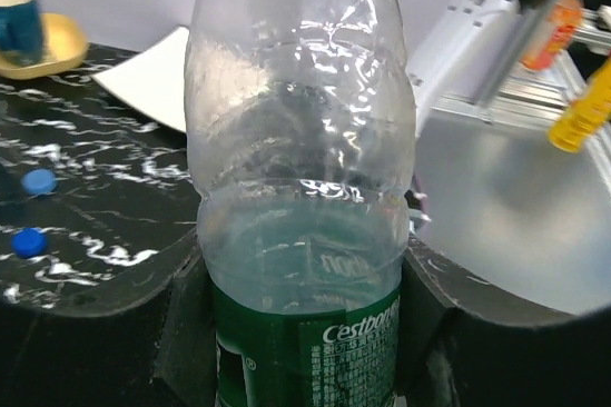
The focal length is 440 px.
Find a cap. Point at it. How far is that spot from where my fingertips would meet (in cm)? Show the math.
Where the fingertips would meet: at (309, 226), depth ≈ 14.9 cm
Cap: at (28, 242), depth ≈ 48.5 cm
Ahead = object depth − fingertip depth = 48.5 − 14.9 = 33.6 cm
Right of the fingertips ≈ -32.3 cm
Down from the fingertips ≈ 6.4 cm
Distance = √(ahead² + right² + down²) = √(33.6² + (-32.3)² + 6.4²) = 47.0 cm
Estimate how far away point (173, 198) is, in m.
0.57
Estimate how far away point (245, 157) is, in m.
0.09
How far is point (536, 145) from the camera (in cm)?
81.0
